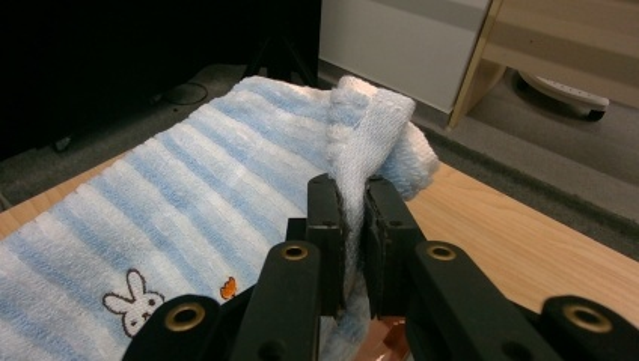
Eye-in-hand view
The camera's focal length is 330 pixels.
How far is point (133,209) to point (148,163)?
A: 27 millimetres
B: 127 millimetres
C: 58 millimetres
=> A
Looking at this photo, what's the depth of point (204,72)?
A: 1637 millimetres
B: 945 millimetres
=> A
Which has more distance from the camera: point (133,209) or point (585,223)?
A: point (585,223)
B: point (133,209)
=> A
